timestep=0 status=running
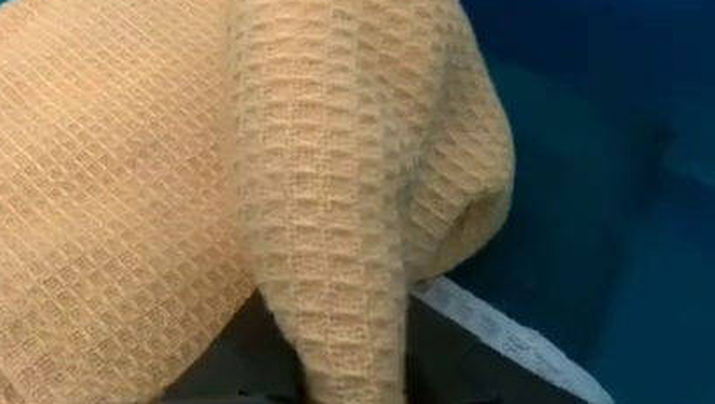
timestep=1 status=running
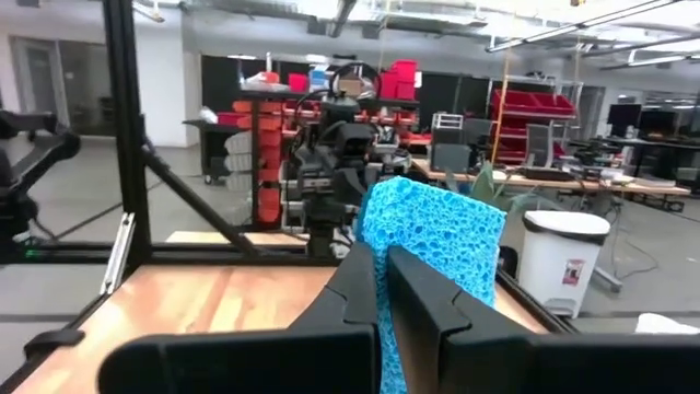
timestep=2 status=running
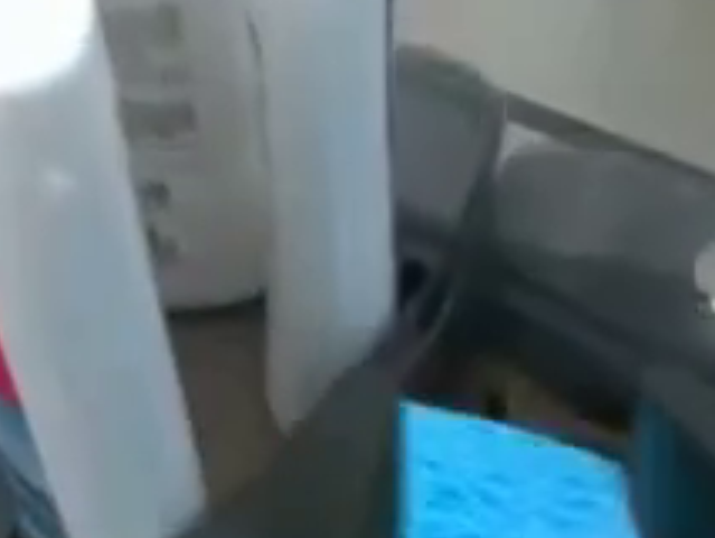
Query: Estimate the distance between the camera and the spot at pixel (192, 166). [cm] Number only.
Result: 26.6
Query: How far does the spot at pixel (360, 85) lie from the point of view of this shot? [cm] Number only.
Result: 18.5
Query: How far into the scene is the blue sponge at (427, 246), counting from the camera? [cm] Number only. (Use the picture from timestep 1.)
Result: 11.1
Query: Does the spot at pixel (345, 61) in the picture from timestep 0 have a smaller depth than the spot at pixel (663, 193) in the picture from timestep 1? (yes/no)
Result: Yes.
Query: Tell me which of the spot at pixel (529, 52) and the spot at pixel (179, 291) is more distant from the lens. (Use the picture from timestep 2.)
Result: spot at pixel (529, 52)
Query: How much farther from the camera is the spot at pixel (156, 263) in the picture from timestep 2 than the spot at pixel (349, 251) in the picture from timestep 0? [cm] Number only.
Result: 21.2
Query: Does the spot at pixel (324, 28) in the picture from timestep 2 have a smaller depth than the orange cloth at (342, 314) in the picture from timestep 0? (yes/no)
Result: No.
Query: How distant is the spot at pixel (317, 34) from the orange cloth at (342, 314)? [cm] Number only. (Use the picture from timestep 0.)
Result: 4.0
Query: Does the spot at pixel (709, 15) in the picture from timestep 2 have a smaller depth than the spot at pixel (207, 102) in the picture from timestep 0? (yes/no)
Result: No.
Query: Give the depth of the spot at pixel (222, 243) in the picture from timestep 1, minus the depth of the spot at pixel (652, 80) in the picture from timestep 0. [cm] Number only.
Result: 63.4
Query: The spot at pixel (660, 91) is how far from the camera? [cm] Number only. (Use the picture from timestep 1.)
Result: 496.8
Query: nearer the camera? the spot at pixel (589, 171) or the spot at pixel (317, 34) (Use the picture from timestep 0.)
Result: spot at pixel (317, 34)
